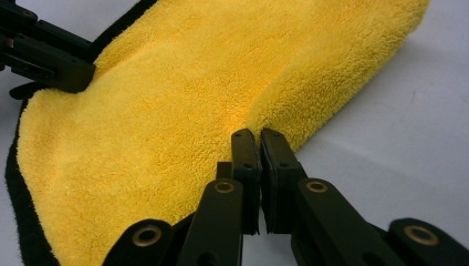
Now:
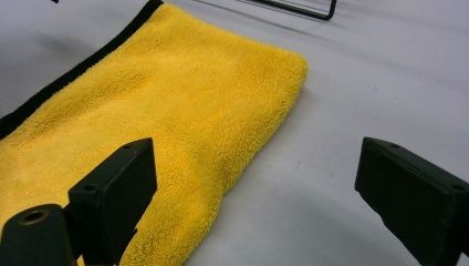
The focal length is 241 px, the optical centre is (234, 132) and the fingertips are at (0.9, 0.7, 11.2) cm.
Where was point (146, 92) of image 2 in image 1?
[200, 34]
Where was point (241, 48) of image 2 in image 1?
out of view
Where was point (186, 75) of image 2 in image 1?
[250, 16]
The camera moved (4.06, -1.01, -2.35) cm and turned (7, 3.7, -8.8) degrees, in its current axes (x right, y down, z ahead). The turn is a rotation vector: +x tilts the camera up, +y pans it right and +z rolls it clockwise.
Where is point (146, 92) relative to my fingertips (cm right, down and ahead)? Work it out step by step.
Same point in image 1: (200, 34)
Lens distortion: small
With the camera's turn undone = (200, 34) rotated by (-7, -3.7, 8.8) degrees = (199, 61)
Shift in x = 199 - 146 = 53 px
Pixels from centre = 199 - 234 = -35 px
Depth = (focal length * move right - pixels from centre * move ahead) / shift = (241 * 4.06 - (-35) * (-2.35)) / 53 = (978.46 - 82.25) / 53 = 896.21 / 53 = 16.9 cm
Right of the camera = (x - centre x) * depth / focal length = (146 - 234) * 16.9 / 241 = -6.2 cm
Down from the camera = (y - centre y) * depth / focal length = (92 - 132) * 16.9 / 241 = -2.8 cm
From the fingertips = (right, down, depth) - fingertips = (-6.2, -2.8, 16.9) - (0.9, 0.7, 11.2) = (-7.1, -3.5, 5.7) cm
If I closed now, would that point be between the fingertips? no
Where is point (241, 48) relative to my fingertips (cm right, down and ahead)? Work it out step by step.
Same point in image 1: out of view, so can't triangulate
Depth: about 17.8 cm
Right of the camera = (x - centre x) * depth / focal length = (241 - 234) * 17.8 / 241 = 0.5 cm
Down from the camera = (y - centre y) * depth / focal length = (48 - 132) * 17.8 / 241 = -6.2 cm
From the fingertips = (right, down, depth) - fingertips = (0.5, -6.2, 17.8) - (0.9, 0.7, 11.2) = (-0.4, -6.9, 6.6) cm
If I closed now, would that point be between the fingertips? no
